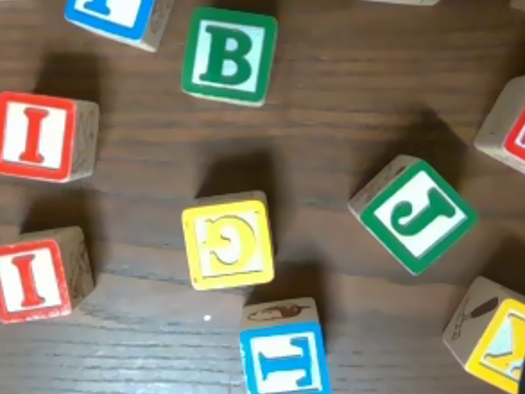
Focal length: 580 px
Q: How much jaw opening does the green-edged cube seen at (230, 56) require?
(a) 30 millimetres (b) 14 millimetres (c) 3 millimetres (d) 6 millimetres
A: a
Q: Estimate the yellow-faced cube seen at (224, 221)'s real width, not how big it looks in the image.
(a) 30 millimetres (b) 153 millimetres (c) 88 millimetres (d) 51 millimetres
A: a
